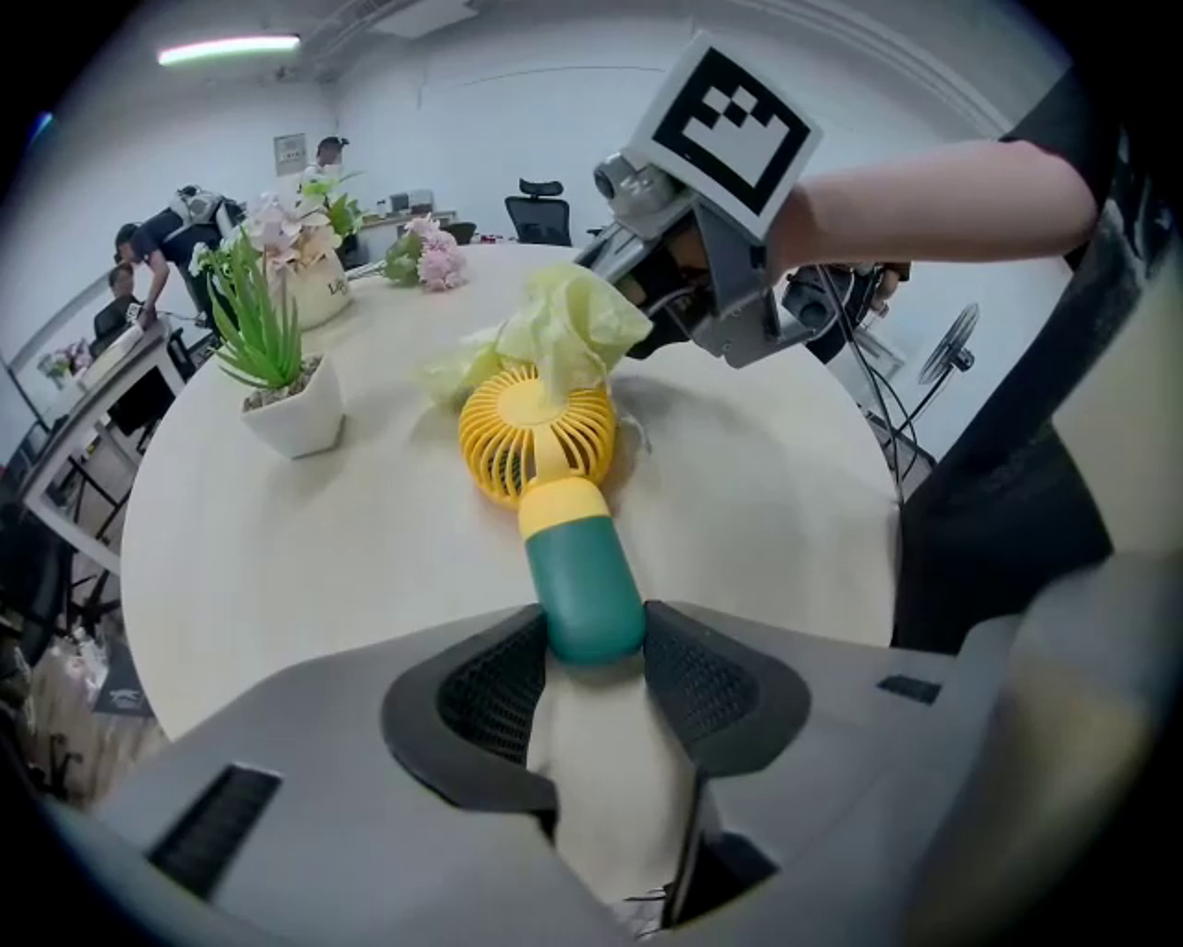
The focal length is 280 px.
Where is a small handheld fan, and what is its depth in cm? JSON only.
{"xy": [520, 439], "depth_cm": 12.3}
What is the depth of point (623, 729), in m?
0.087
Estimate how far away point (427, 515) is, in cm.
13.1
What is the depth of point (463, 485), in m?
0.144
